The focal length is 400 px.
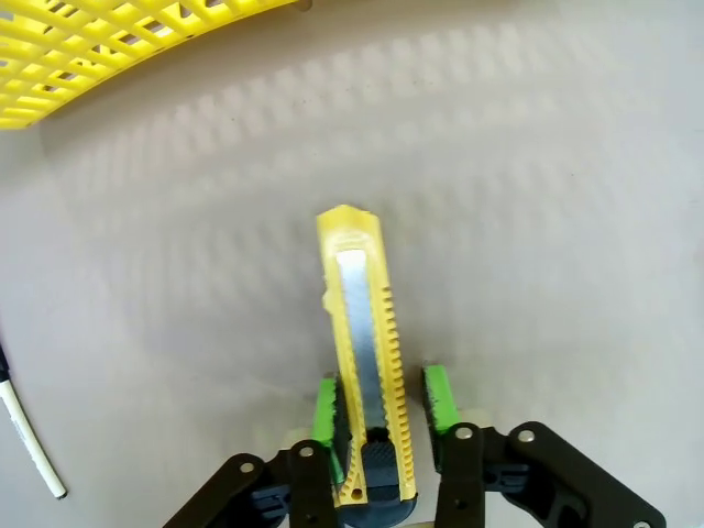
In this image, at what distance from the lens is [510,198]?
145 millimetres

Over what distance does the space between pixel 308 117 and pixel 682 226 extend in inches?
6.90

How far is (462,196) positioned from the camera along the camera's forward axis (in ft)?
0.482

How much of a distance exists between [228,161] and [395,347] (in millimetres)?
98

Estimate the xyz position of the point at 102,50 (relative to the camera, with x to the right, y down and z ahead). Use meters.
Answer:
(-0.106, -0.094, 0.130)

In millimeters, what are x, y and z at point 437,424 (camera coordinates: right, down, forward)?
(25, 45, 108)

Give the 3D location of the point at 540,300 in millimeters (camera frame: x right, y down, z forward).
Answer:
(77, 13, 149)

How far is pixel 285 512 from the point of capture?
0.306ft

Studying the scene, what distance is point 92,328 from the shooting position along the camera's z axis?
170 millimetres

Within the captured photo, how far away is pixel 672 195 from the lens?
0.449 ft

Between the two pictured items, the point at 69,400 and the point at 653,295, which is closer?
the point at 653,295

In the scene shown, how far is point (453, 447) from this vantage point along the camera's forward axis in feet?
0.308

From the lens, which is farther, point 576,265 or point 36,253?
point 36,253

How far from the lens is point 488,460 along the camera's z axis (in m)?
0.092

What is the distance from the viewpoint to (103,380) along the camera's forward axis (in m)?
0.173

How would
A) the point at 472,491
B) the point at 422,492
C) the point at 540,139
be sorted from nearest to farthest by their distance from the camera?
the point at 472,491 < the point at 540,139 < the point at 422,492

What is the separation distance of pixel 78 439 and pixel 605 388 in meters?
0.284

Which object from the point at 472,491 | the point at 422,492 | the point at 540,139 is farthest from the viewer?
the point at 422,492

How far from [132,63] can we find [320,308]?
14.3cm

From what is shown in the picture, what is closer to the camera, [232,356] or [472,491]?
[472,491]

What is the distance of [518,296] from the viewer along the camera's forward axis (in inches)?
5.90

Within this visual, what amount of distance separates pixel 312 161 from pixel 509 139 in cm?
7.8

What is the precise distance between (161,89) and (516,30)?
155 mm
